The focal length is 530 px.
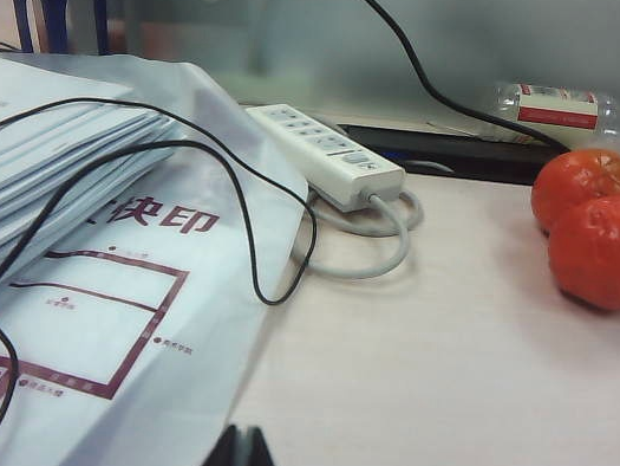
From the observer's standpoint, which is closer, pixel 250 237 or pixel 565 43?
pixel 250 237

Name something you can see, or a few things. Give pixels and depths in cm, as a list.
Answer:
- power strip (325, 156): 45.3 cm
- bottle (569, 109): 57.3 cm

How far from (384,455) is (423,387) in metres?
0.053

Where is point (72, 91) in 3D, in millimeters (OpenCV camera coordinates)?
(-183, -109, 409)

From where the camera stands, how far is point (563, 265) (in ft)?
1.192

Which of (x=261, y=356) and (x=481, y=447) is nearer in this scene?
(x=481, y=447)

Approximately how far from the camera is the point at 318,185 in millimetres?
456

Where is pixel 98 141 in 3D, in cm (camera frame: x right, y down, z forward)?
(-13.9, -6.0, 34.9)

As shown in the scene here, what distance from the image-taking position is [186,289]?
1.030 feet

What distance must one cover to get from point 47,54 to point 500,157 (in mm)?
452

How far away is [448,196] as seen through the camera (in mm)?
499

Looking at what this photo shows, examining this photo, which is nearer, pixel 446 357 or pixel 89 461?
pixel 89 461

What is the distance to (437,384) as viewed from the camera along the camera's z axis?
0.305 m

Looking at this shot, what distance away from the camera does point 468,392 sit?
11.92 inches

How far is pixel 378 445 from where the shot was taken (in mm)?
269

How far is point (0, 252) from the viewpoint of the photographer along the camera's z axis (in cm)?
29.0

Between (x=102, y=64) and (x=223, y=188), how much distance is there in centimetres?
18.1

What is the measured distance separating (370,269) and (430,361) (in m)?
0.080
